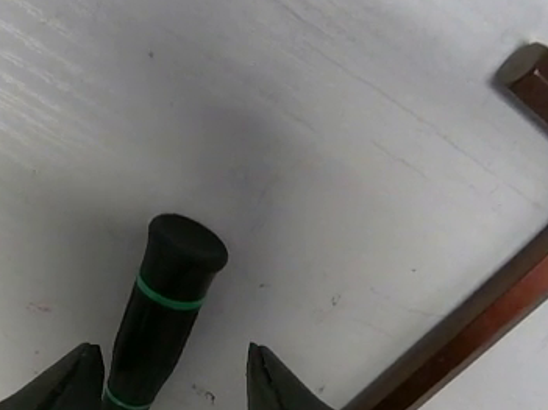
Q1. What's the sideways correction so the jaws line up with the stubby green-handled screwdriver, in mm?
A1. right 4 mm

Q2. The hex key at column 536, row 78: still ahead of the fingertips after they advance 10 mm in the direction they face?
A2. yes

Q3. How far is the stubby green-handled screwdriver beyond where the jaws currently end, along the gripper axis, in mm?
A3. 7 mm

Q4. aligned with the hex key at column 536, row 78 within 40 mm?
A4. no

